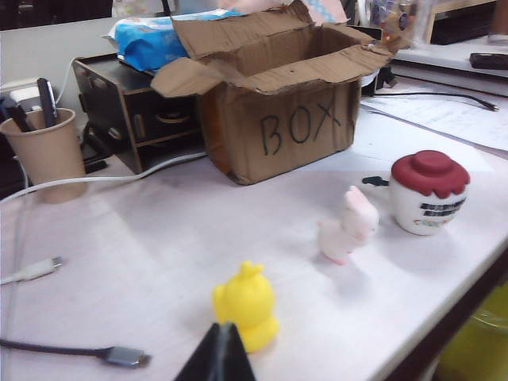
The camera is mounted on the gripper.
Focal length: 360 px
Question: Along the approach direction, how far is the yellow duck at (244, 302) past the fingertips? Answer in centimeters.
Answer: Approximately 10.3 cm.

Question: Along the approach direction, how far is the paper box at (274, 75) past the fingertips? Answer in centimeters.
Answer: Approximately 30.0 cm.

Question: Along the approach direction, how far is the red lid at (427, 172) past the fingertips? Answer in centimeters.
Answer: Approximately 21.3 cm.

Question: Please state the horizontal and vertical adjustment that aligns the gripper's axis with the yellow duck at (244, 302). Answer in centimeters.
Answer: 0.2 cm left and 9.5 cm down.

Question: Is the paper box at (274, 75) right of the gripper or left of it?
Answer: Right.

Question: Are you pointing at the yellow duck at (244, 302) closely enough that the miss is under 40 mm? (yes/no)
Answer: No.

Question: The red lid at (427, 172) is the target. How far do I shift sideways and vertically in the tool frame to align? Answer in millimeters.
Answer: 149 mm right and 56 mm down.

